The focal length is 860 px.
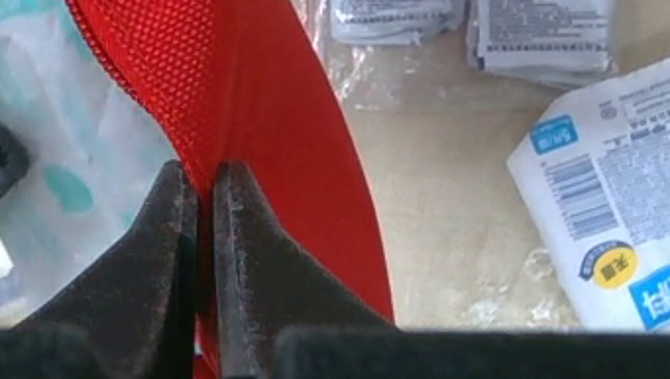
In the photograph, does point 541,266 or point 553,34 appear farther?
point 541,266

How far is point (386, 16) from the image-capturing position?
0.336 meters

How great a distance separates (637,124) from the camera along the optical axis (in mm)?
311

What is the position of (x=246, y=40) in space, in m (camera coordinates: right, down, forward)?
(-0.015, -0.025, 0.142)

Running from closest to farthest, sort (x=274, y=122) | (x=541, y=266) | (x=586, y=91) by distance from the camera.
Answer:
(x=274, y=122) → (x=586, y=91) → (x=541, y=266)

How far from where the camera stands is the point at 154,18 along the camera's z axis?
0.415ft

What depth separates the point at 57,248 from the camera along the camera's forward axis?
0.172m

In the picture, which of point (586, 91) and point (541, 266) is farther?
point (541, 266)

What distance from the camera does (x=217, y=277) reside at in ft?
0.307

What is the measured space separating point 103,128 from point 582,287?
0.215m

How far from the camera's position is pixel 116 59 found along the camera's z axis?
0.125 metres

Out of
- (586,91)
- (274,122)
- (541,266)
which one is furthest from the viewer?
(541,266)

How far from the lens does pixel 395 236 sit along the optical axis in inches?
14.08

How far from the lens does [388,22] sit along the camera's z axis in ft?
1.104

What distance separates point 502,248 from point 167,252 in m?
0.262

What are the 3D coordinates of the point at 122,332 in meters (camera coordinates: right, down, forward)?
(-0.019, 0.013, 0.077)

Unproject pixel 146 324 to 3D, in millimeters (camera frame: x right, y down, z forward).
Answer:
(-18, 12, 79)

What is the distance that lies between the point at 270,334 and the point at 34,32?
0.102 m

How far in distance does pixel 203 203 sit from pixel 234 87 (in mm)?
23

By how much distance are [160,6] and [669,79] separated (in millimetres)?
225

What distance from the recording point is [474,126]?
1.119 feet
